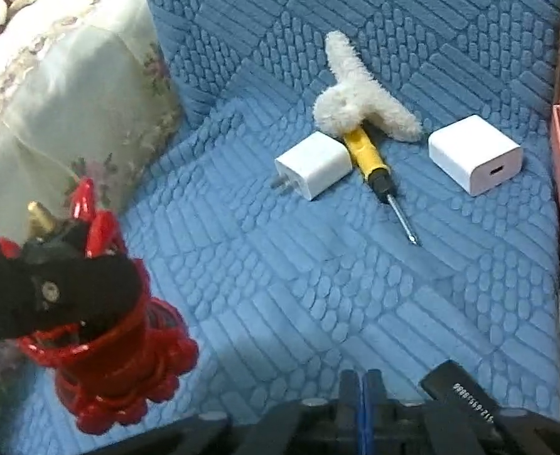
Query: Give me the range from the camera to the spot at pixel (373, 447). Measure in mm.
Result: Somewhere near 88 mm.
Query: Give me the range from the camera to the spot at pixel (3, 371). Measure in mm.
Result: It's roughly 278 mm from the lens.
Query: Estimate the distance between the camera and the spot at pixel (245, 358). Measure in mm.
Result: It's roughly 258 mm from the lens.
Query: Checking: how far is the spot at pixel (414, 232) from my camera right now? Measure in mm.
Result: It's 279 mm away.
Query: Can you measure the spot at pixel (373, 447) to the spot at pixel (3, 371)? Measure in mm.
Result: They're about 295 mm apart.
